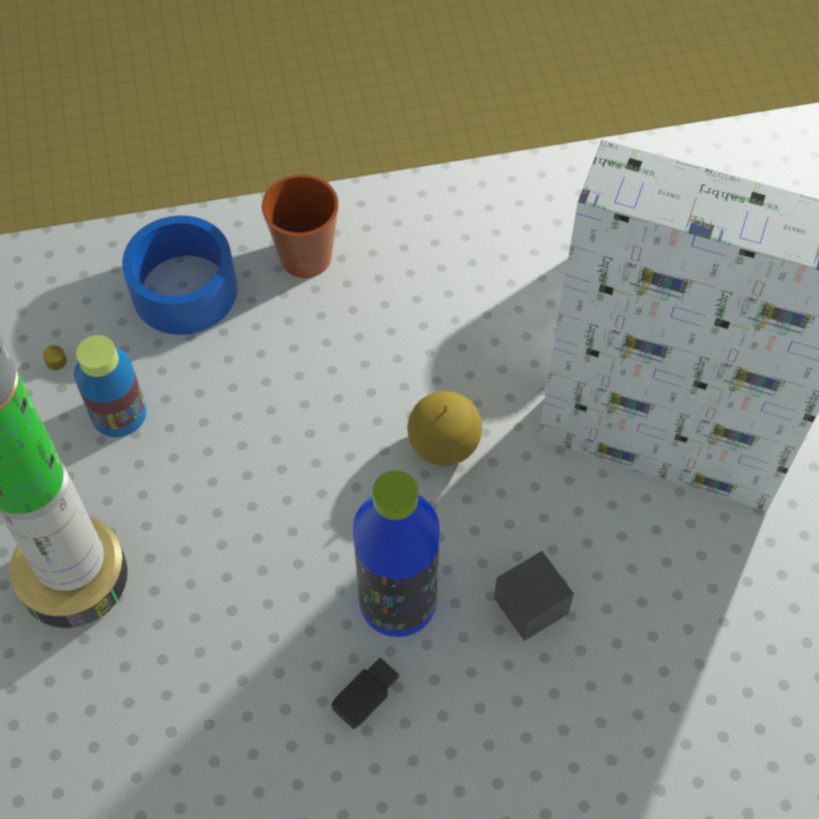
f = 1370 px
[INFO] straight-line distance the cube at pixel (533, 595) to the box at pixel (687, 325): 23.7 centimeters
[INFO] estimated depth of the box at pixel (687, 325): 93.1 centimeters
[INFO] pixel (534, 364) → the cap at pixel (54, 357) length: 40.8 centimeters
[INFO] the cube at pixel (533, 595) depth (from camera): 102.2 centimeters
